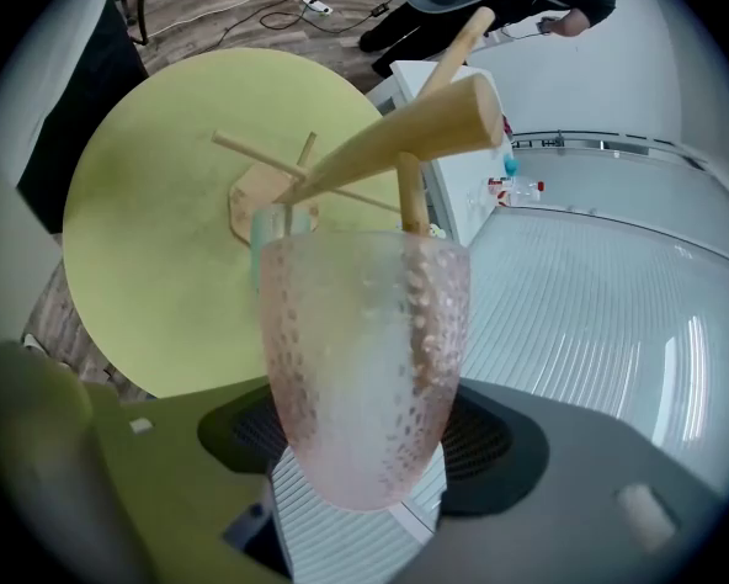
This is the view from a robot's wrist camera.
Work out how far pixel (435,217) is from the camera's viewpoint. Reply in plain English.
Close to 0.607 metres.
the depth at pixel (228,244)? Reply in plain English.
The camera is 0.265 metres from pixel (228,244).
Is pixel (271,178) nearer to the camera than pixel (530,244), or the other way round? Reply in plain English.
Pretty sure it's pixel (271,178).
